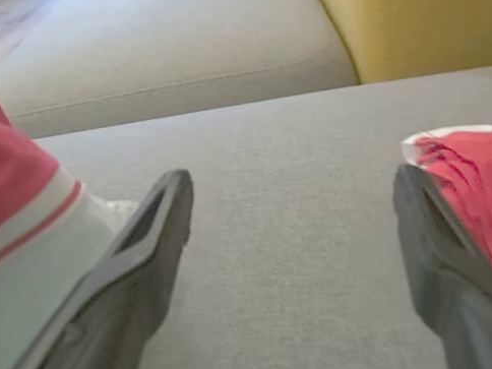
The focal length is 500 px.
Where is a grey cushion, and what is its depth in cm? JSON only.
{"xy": [188, 31], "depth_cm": 73.6}
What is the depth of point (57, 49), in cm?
75.9
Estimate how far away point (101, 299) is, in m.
0.074
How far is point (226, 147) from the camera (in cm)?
40.7
